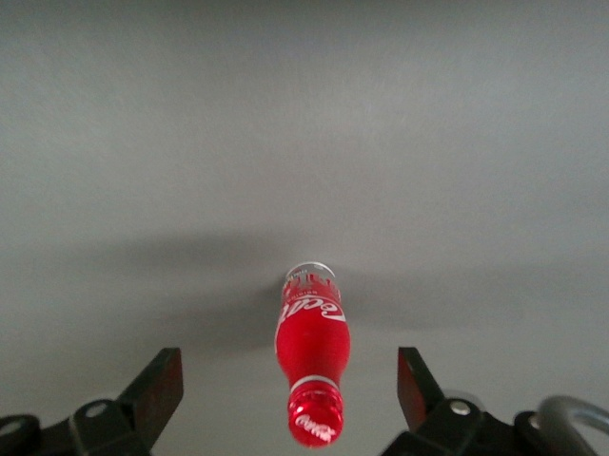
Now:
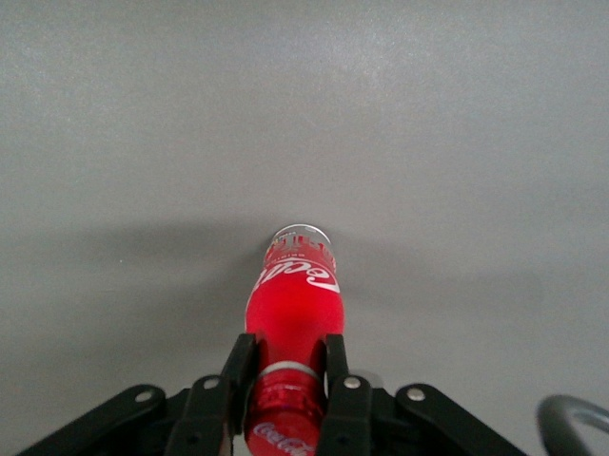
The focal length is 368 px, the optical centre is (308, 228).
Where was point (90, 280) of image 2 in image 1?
[136, 309]
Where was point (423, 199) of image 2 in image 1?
[417, 239]
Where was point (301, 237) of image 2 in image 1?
[312, 276]
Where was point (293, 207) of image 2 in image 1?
[306, 247]
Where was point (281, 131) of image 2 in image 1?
[295, 185]
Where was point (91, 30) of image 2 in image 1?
[141, 107]
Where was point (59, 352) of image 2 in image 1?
[109, 369]
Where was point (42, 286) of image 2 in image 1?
[96, 313]
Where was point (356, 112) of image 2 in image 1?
[358, 168]
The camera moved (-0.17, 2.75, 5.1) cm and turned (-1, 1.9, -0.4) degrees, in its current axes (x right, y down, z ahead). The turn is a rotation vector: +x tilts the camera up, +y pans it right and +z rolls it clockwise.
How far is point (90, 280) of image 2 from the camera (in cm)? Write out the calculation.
Match in image 1: (136, 309)
Lens distortion: small
Without the rotation = (136, 309) rotated by (1, -1.9, 0.4) degrees = (121, 302)
Disparity in x = 121 - 90 = 31 px
Pixels from centre = 121 - 308 = -187 px
Depth = (focal length * move right - pixels from centre * move ahead) / disparity = (368 * (-0.17) - (-187) * 5.1) / 31 = (-62.56 - (-953.7)) / 31 = 891.14 / 31 = 28.7 cm
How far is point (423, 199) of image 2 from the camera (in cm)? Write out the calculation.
Match in image 1: (417, 239)
Lens distortion: small
Without the rotation = (417, 239) rotated by (1, -1.9, 0.4) degrees = (404, 233)
Disparity in y = 233 - 199 = 34 px
Pixels from centre = 233 - 228 = 5 px
Depth = (focal length * move down - pixels from centre * move ahead) / disparity = (368 * 2.75 - 5 * 5.1) / 34 = (1012 - 25.5) / 34 = 986.5 / 34 = 29.0 cm
